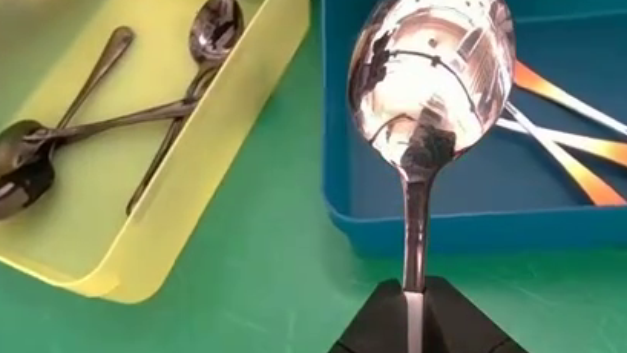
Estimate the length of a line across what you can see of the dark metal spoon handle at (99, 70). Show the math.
Physical size ≈ 9.2 cm
Opposite edges: (61, 128), (128, 28)
Apparent size = √((128 − 61)² + (128 − 28)²) = 120 px
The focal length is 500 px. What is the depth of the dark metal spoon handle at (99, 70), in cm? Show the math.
Distance from the camera = focal length × physical size ÷ apparent size = 500 × 9.2 ÷ 120 = 38.3 cm
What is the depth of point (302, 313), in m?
0.285
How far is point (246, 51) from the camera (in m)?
0.285
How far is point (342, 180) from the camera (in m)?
0.295
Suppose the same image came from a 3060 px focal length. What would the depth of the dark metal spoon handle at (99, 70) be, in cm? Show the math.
Distance from the camera = focal length × physical size ÷ apparent size = 3060 × 9.2 ÷ 120 = 234.6 cm
